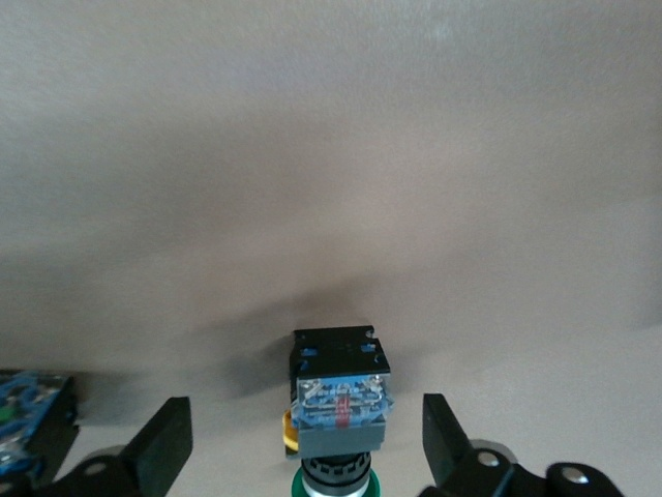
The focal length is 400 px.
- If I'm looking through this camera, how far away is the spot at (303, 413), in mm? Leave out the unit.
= 139
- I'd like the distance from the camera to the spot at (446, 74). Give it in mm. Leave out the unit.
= 125
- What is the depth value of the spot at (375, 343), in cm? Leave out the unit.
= 15.3
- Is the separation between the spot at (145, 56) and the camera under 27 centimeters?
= Yep
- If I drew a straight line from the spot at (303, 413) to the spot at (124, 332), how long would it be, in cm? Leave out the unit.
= 7.3
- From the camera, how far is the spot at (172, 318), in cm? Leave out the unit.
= 14.8
